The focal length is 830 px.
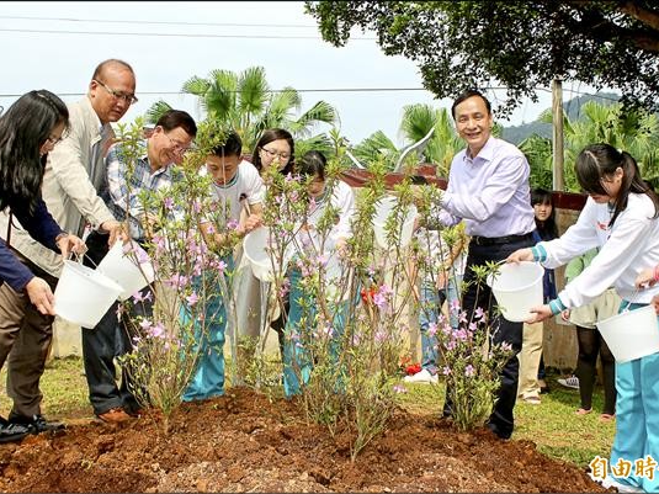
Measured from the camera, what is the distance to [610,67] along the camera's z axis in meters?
9.89

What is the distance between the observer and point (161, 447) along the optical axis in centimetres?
331

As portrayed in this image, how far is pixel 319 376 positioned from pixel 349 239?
0.58 metres

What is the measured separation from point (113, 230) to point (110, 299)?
60 cm

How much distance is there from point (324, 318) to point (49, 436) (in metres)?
1.37

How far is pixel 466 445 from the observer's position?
3.52 m

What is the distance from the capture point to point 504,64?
983 centimetres

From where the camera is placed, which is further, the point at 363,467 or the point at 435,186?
the point at 435,186

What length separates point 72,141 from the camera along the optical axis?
417 centimetres

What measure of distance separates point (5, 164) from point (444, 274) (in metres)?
1.97

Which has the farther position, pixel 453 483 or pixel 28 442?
pixel 28 442

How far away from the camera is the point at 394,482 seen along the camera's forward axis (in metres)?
2.97

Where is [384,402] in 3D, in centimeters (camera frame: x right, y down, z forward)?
(22, 63, 336)

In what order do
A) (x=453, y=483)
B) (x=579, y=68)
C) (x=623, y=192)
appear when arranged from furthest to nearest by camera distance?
(x=579, y=68) > (x=623, y=192) > (x=453, y=483)

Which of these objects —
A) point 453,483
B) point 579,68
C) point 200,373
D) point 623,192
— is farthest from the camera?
point 579,68

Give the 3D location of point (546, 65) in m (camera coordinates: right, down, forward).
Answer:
(2.62, -2.19, 10.00)

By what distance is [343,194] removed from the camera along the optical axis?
4766mm

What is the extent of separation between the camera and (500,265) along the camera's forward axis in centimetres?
406

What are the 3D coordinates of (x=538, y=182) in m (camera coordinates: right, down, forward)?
(3.98, -1.22, 15.75)

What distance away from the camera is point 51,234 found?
3948 mm

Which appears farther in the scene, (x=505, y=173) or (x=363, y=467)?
(x=505, y=173)

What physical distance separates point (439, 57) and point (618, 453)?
708 centimetres

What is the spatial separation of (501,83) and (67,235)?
7.32 m
